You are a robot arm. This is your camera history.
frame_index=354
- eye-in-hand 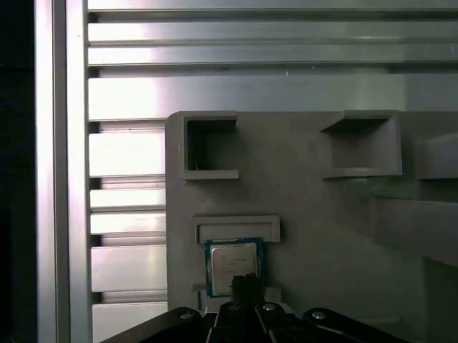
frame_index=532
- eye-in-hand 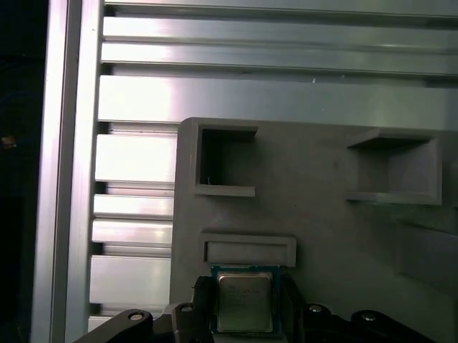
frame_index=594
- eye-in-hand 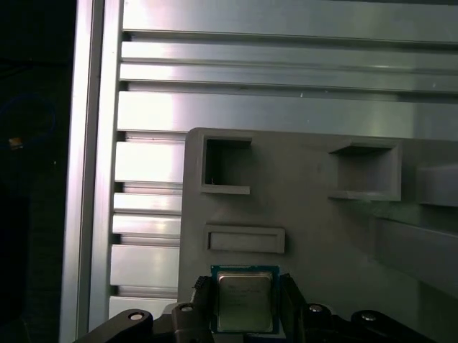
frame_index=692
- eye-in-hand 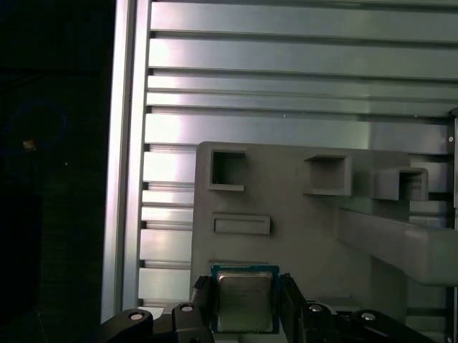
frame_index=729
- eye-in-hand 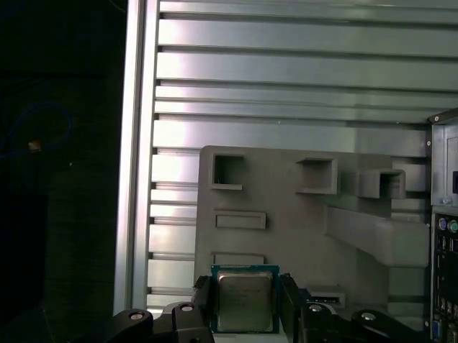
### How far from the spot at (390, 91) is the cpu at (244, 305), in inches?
Approximately 12.1 inches.

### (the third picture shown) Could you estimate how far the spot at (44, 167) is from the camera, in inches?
The depth is 42.5 inches.

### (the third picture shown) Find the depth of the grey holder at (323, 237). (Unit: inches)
I'd say 8.3 inches.

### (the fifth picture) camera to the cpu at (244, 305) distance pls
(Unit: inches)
Depth: 5.7 inches.

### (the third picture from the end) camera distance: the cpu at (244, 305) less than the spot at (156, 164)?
yes

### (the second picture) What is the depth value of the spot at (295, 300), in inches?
It's roughly 4.8 inches from the lens.

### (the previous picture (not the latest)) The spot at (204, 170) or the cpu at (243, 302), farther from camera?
The spot at (204, 170) lies farther out.

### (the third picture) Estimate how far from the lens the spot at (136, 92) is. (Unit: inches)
About 8.8 inches from the camera.

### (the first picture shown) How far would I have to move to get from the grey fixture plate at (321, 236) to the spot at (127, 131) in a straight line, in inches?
Close to 6.1 inches.

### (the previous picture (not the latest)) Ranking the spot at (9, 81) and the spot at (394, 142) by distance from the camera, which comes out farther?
Farther: the spot at (9, 81)

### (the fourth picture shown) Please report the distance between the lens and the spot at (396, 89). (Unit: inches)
Roughly 11.7 inches from the viewpoint.

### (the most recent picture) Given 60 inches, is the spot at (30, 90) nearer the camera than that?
yes

